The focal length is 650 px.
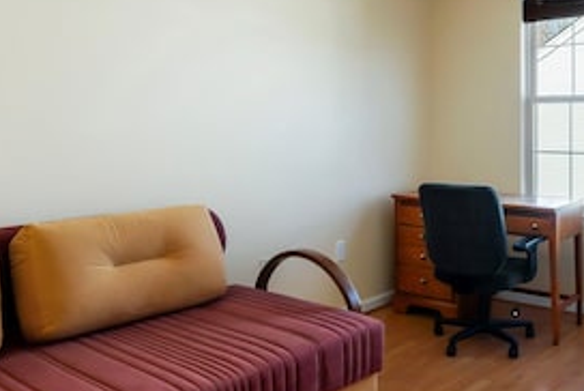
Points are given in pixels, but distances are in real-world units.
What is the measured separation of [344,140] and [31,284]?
2.00 metres

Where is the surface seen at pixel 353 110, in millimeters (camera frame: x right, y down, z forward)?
(399, -540, 4111)

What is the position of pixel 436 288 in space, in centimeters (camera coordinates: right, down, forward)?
(92, 58, 407)

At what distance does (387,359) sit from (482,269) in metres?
0.68

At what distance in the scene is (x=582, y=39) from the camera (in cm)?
381

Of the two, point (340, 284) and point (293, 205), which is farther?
point (293, 205)

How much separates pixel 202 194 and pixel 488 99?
205 cm

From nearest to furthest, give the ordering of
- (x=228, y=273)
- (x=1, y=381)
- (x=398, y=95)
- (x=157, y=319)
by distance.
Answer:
(x=1, y=381) < (x=157, y=319) < (x=228, y=273) < (x=398, y=95)

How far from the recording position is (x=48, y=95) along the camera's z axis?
9.65ft

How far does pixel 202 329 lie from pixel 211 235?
514 mm

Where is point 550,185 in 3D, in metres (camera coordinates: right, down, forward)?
(1.72, -0.05, 4.10)

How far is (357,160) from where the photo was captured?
4166 mm

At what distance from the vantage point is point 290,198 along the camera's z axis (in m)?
3.84

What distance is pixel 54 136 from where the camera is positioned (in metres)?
2.98

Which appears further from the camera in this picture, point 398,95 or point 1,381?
point 398,95

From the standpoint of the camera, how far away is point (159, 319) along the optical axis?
2.85 meters

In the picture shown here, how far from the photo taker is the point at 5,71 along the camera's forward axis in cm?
283

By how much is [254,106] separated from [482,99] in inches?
65.5

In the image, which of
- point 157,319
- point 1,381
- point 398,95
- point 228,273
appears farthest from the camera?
point 398,95

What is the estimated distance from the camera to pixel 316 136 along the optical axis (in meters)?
3.92

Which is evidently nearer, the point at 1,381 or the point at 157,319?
the point at 1,381

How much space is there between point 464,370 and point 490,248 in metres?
0.61

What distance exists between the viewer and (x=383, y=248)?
440 cm
